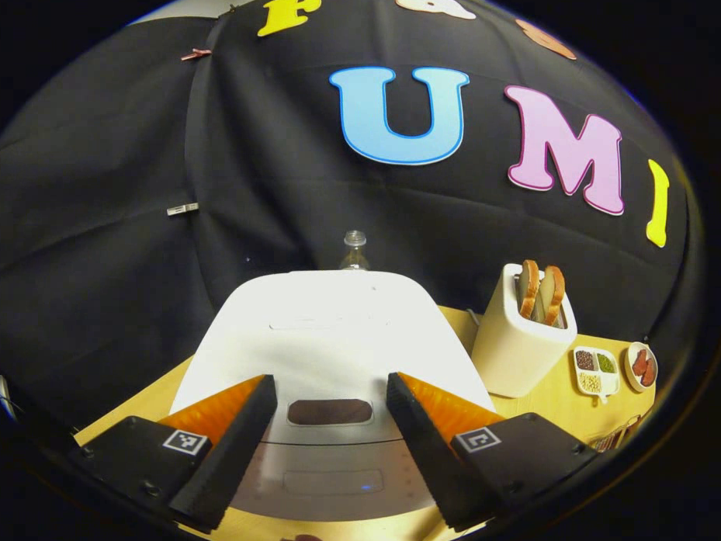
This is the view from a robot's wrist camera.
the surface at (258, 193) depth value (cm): 62.7
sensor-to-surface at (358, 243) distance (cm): 43.0
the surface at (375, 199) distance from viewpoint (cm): 55.1
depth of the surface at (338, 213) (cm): 59.2
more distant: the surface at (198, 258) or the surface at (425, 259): surface at (198, 258)
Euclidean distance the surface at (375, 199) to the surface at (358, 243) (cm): 18.2
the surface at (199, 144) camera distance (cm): 56.5
